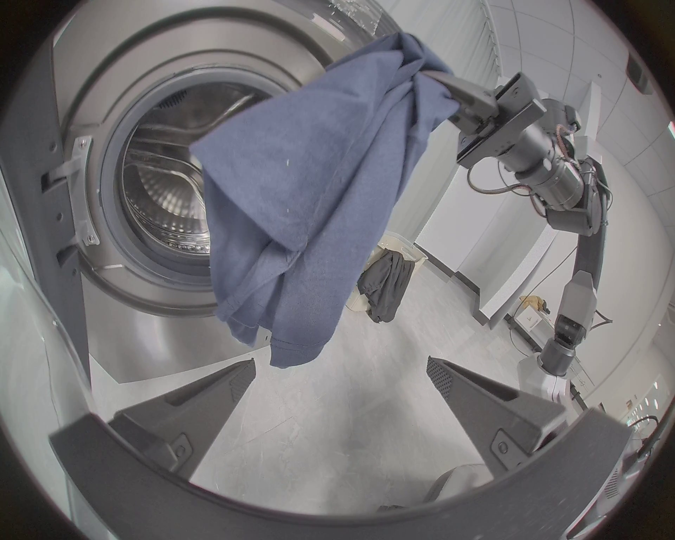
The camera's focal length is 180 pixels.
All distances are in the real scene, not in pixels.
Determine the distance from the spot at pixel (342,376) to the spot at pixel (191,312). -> 493 millimeters
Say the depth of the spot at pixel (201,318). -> 296 millimeters
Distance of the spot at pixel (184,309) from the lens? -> 260 millimeters
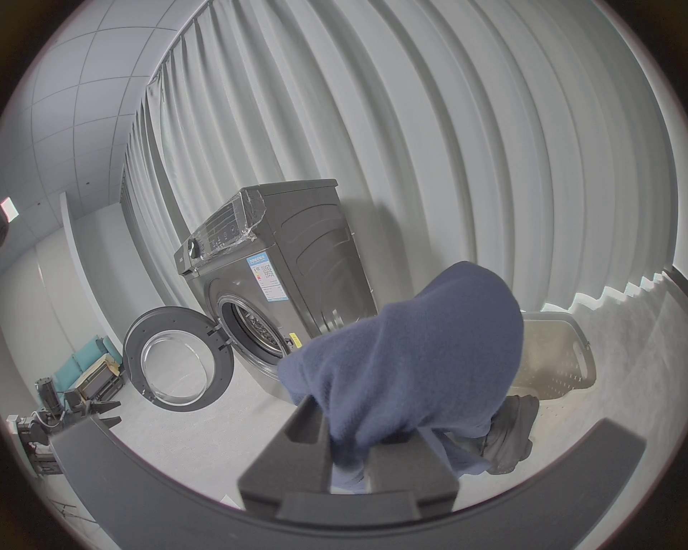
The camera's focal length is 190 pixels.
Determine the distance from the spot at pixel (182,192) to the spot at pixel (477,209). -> 1914 millimeters
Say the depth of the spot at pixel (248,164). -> 894 millimeters
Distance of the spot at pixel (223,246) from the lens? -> 361 millimeters
